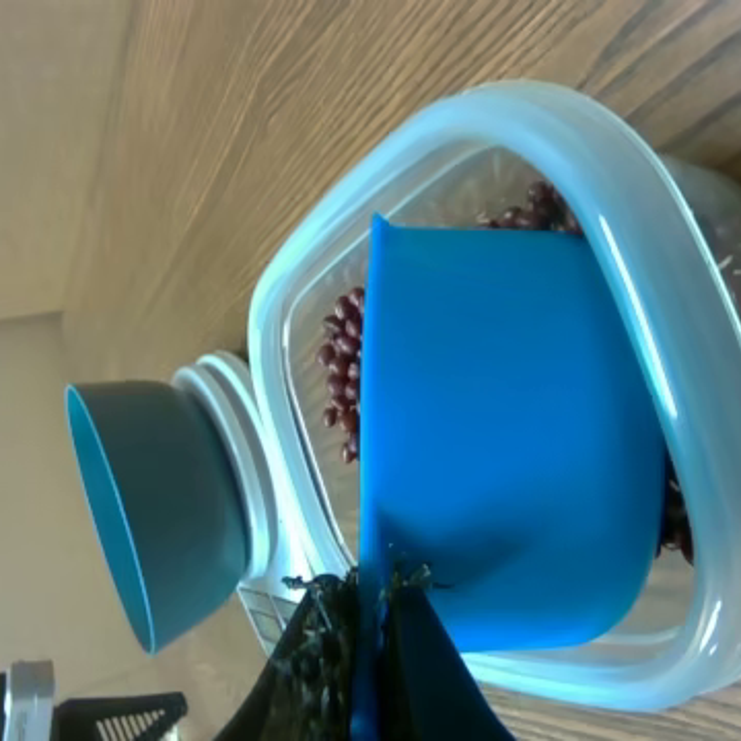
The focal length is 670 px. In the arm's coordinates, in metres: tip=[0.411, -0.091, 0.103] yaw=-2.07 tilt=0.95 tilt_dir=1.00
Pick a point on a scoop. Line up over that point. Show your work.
Scoop: at (503, 433)
Spot straight below the gripper: (459, 574)
Error right in the image ≈ -0.002 m
Error up in the image ≈ 0.021 m
Image right, in the arm's axes = (cos(yaw), sin(yaw)) = (cos(-2.07), sin(-2.07)) = (-0.479, -0.878)
Image up, in the arm's axes = (-sin(yaw), cos(yaw)) = (0.878, -0.479)
Move = error right · image right + error up · image up = -0.002 · (-0.479, -0.878) + 0.021 · (0.878, -0.479) = (0.019, -0.008) m
New position = tip + move = (0.411, -0.091) + (0.019, -0.008) = (0.430, -0.099) m
Length of the move = √(0.019² + (-0.008)²) = 0.021 m
Lined up to begin with (within 0.02 m)? 0.021 ≥ 0.02, so no
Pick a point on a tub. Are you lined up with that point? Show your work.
Tub: at (719, 412)
Spot straight below the gripper: (459, 574)
Error right in the image ≈ 0.021 m
Error up in the image ≈ 0.028 m
Image right, in the arm's axes = (cos(yaw), sin(yaw)) = (cos(-2.07), sin(-2.07)) = (-0.479, -0.878)
Image up, in the arm's axes = (-sin(yaw), cos(yaw)) = (0.878, -0.479)
Move = error right · image right + error up · image up = 0.021 · (-0.479, -0.878) + 0.028 · (0.878, -0.479) = (0.015, -0.032) m
New position = tip + move = (0.411, -0.091) + (0.015, -0.032) = (0.426, -0.123) m
Length of the move = √(0.015² + (-0.032)²) = 0.035 m
Lined up (within 0.02 m)? 0.035 ≥ 0.02, so no
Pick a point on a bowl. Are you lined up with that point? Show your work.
Bowl: at (153, 515)
Spot straight below the gripper: (459, 574)
Error right in the image ≈ -0.236 m
Error up in the image ≈ -0.124 m, after correcting for the viewing angle (in raw pixels, the point is above the landing spot)
Image right, in the arm's axes = (cos(yaw), sin(yaw)) = (cos(-2.07), sin(-2.07)) = (-0.479, -0.878)
Image up, in the arm's axes = (-sin(yaw), cos(yaw)) = (0.878, -0.479)
Move = error right · image right + error up · image up = -0.236 · (-0.479, -0.878) + (-0.124) · (0.878, -0.479) = (0.004, 0.267) m
New position = tip + move = (0.411, -0.091) + (0.004, 0.267) = (0.415, 0.176) m
Length of the move = √(0.004² + 0.267²) = 0.267 m
Lined up (within 0.02 m)? 0.267 ≥ 0.02, so no
